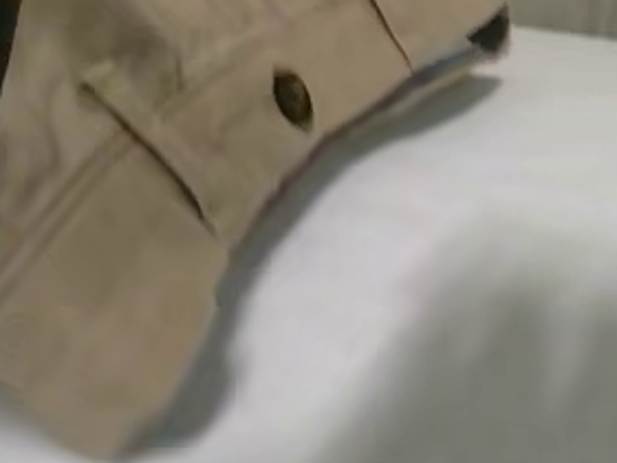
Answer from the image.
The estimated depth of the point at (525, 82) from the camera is 50.9 cm.
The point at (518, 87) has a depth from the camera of 50.1 cm.
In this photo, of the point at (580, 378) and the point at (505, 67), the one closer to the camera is the point at (580, 378).
